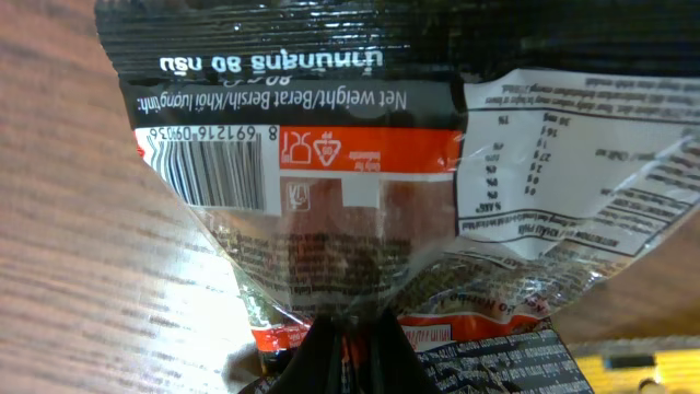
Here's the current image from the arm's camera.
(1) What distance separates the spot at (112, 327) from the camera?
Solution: about 10.6 centimetres
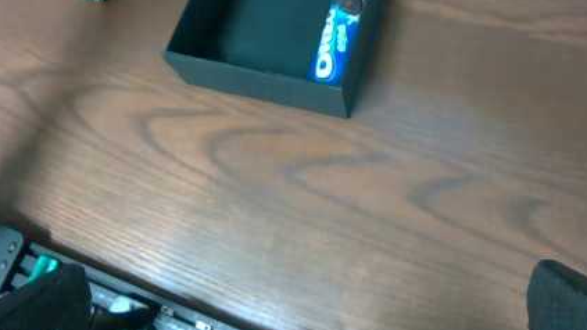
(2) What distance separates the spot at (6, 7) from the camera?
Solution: about 63.8 centimetres
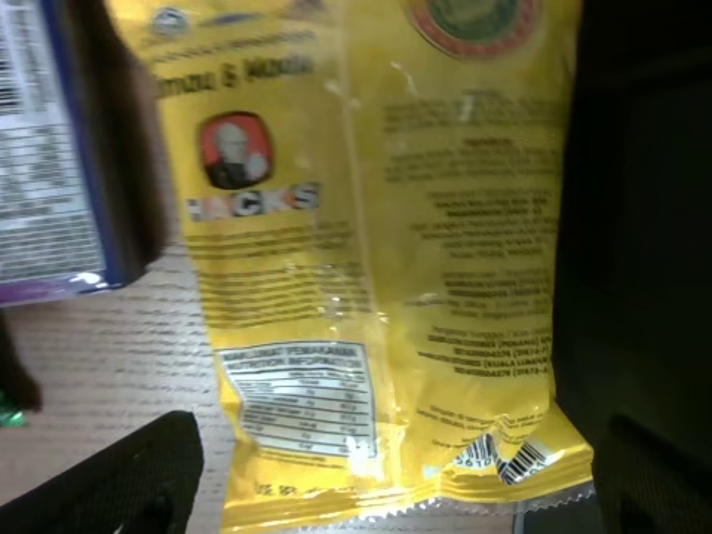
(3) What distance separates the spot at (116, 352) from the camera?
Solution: about 15.3 centimetres
